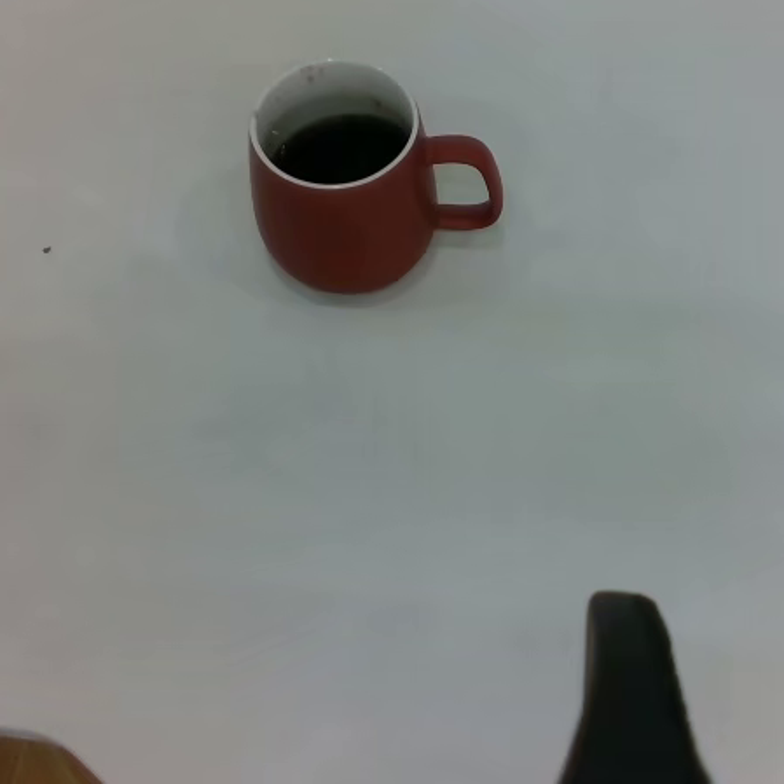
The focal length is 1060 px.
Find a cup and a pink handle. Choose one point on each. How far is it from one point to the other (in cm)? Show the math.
Cup: at (343, 238), depth ≈ 50.7 cm
Pink handle: at (447, 147), depth ≈ 52.2 cm
Gap in the image plane ≈ 6.8 cm
Depth gap = 52.2 − 50.7 = 1.5 cm
Straight-line distance = √(gap in the image plane² + depth gap²) = √(6.8² + 1.5²) = 7.0 cm
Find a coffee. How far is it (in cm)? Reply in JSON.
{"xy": [346, 147], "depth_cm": 54.0}
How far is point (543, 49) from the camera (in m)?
0.651
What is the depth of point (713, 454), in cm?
51.9
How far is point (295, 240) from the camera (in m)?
0.516
